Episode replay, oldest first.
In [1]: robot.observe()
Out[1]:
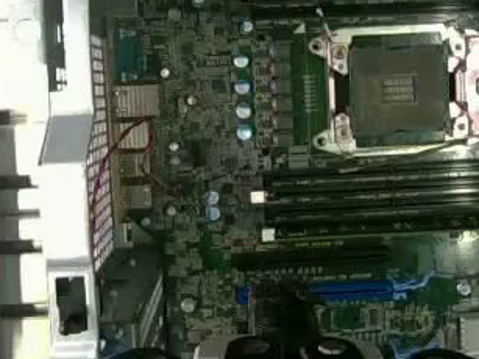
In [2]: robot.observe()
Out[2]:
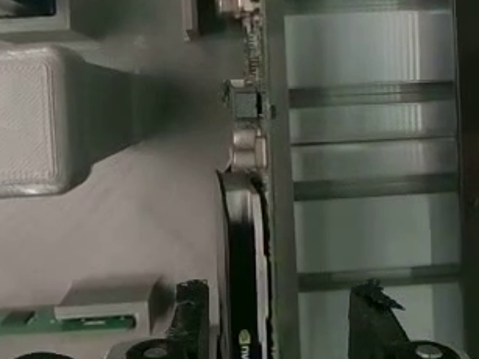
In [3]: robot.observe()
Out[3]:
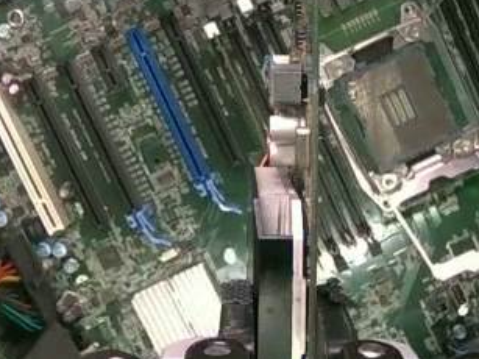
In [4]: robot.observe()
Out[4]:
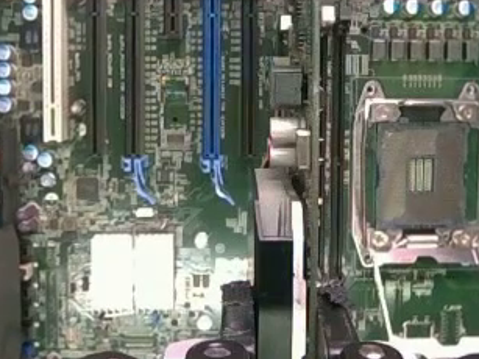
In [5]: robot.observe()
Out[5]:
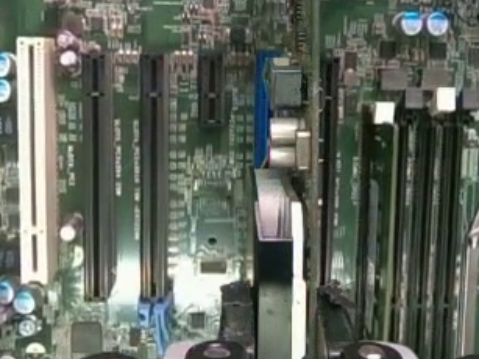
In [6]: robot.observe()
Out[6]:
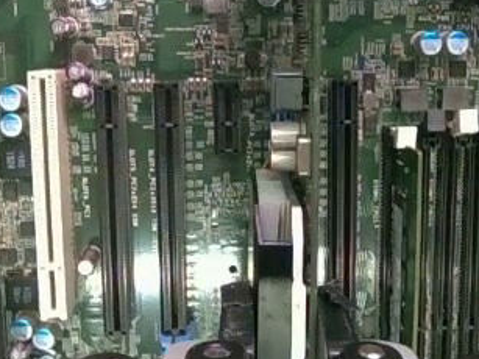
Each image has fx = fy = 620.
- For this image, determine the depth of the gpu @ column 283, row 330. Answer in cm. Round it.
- approx. 14 cm
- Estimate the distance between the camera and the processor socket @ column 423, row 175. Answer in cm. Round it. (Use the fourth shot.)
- approx. 34 cm
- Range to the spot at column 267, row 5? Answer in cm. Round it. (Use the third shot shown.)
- approx. 32 cm
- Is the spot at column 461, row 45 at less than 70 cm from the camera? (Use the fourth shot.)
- yes
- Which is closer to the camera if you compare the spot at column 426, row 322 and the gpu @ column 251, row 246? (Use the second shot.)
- the gpu @ column 251, row 246
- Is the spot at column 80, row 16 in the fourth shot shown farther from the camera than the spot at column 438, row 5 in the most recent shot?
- yes
